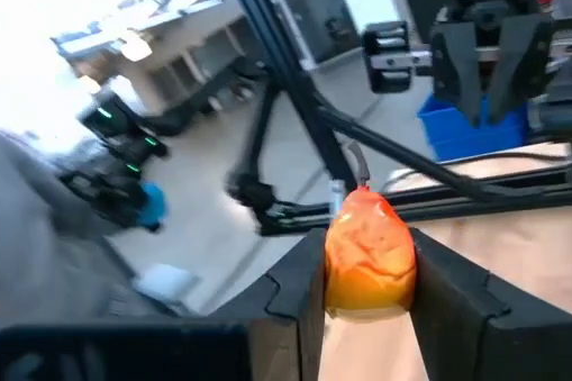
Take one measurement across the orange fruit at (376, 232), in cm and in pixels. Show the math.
Actual size ~ 2.2 cm
Edge pixels: (327, 232), (409, 232)
Apparent size = 409 - 327 = 82 px
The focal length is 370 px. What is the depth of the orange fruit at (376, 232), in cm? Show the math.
Depth = focal length * actual size / apparent size = 370 * 2.2 / 82 = 9.9 cm
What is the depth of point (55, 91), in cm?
402.0
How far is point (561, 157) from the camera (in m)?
0.58
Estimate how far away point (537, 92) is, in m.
0.25
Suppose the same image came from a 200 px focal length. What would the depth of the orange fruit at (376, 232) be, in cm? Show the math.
Depth = focal length * actual size / apparent size = 200 * 2.2 / 82 = 5.4 cm
